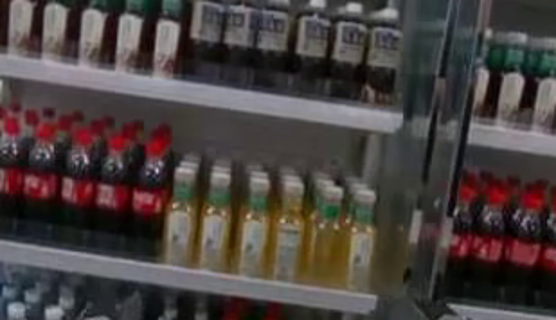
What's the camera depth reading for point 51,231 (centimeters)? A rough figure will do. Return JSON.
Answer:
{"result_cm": 114}
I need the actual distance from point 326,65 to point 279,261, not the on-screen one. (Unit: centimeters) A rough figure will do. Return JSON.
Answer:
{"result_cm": 41}
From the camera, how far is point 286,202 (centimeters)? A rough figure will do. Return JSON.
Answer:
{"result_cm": 118}
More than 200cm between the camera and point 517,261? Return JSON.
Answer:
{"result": false}
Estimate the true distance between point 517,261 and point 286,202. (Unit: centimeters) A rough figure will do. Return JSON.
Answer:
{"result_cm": 48}
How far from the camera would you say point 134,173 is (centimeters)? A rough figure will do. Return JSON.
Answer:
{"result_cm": 116}
